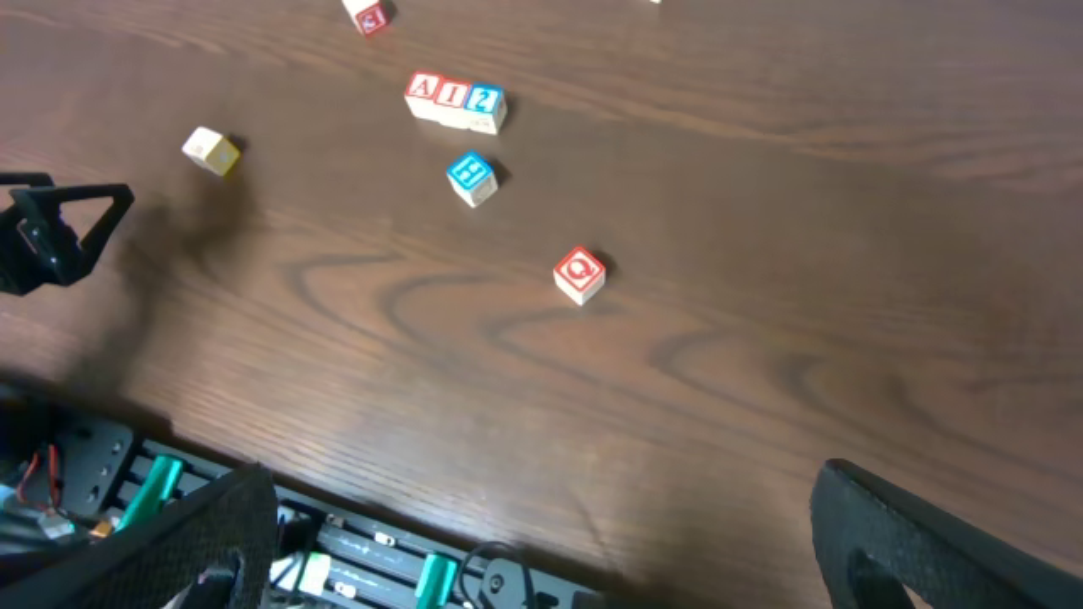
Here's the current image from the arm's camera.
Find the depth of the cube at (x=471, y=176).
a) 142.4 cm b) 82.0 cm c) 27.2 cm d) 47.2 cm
d
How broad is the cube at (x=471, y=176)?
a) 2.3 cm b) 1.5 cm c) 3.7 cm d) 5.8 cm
c
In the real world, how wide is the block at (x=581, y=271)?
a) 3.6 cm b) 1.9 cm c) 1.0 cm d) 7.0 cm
a
